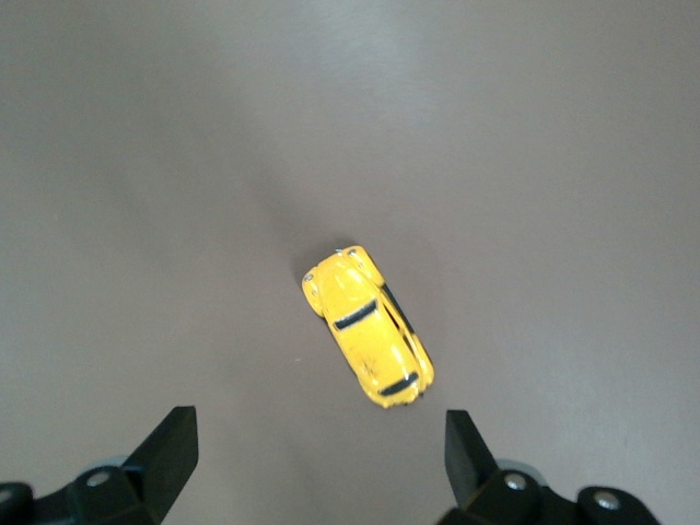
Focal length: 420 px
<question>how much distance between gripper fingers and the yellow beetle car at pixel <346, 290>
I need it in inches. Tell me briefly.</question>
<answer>The gap is 3.6 inches.</answer>
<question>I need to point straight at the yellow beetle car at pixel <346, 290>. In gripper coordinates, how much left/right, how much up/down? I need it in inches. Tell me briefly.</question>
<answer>Go 0.3 inches right and 1.4 inches up.</answer>
